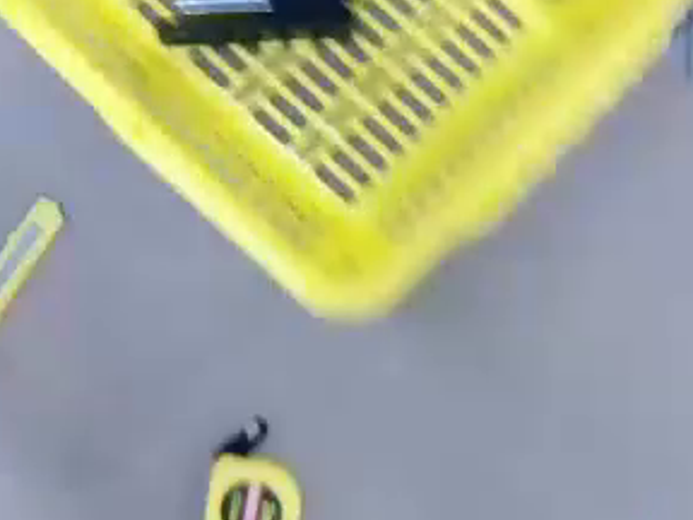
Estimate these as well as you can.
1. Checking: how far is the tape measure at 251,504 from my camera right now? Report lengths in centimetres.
The camera is 55.5 centimetres from the tape measure at 251,504.
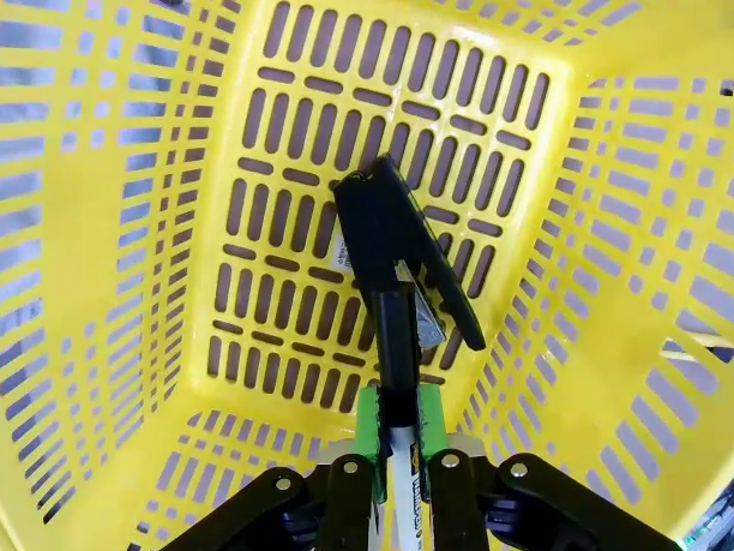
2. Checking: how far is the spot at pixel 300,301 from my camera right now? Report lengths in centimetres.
The camera is 26.9 centimetres from the spot at pixel 300,301.
